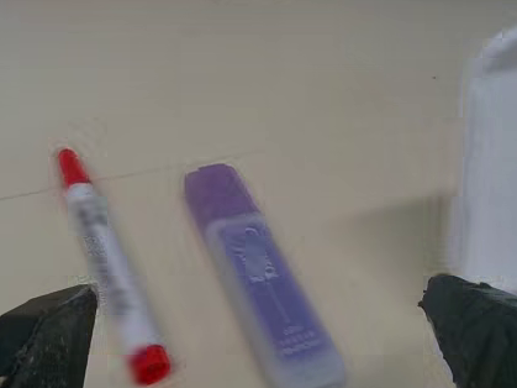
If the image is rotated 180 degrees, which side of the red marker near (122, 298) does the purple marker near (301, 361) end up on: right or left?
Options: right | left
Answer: left
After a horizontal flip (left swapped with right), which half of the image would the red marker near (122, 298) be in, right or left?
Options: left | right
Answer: right
